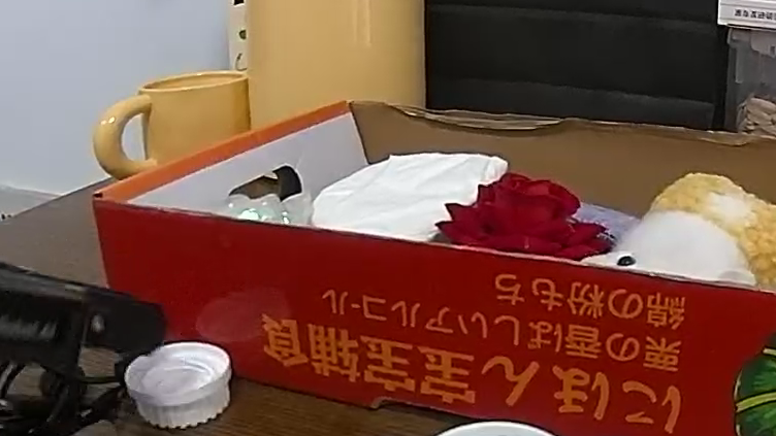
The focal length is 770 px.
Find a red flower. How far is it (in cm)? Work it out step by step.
Location: (524, 216)
Edges: (452, 204), (605, 228)
Span in pixels = sqrt((605 - 452)**2 + (228 - 204)**2) = 155 px
Actual span ~ 6.1 cm
Distance from the camera = focal length * actual span / span in pixels = 770 * 6.1 / 155 = 30.3 cm
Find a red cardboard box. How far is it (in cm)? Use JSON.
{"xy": [494, 326], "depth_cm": 24.6}
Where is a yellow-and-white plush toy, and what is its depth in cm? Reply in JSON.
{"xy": [753, 242], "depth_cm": 28.9}
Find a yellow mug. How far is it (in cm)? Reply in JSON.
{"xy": [184, 125], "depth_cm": 55.9}
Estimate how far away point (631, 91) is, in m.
0.59
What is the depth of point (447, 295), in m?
0.25
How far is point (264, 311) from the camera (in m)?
0.28
